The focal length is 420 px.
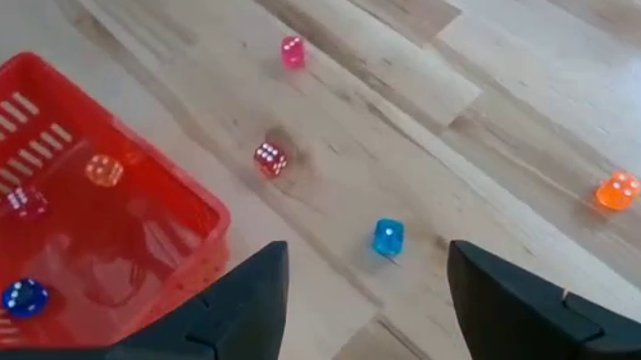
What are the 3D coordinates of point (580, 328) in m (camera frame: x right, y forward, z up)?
(0.039, 0.060, -0.022)

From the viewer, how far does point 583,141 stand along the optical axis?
0.224m

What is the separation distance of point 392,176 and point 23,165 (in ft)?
0.680

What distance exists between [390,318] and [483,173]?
93 mm

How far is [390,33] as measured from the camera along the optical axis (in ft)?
0.895

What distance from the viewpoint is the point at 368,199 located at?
0.732ft

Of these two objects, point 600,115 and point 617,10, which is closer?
point 600,115

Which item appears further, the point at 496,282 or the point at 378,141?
the point at 378,141

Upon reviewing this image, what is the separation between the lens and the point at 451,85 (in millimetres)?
250

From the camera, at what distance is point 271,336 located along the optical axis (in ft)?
0.285

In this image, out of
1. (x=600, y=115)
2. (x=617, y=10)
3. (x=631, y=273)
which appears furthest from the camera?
(x=617, y=10)

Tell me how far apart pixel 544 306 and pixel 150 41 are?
29.7 cm

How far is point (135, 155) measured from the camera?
200mm

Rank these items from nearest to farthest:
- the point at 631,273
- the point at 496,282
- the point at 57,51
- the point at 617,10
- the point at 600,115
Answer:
the point at 496,282 < the point at 631,273 < the point at 600,115 < the point at 617,10 < the point at 57,51

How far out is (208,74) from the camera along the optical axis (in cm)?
27.3

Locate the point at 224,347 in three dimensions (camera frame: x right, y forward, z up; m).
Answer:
(-0.014, 0.061, -0.025)

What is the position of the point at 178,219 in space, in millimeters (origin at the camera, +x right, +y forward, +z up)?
(-75, 225, -21)

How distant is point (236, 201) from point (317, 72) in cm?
9.8

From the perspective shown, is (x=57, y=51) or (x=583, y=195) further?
(x=57, y=51)

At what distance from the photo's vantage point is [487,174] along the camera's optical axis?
0.222 m

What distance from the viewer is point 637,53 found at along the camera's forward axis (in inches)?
9.69

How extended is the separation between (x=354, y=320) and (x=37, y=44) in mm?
293

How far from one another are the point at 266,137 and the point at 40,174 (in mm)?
132
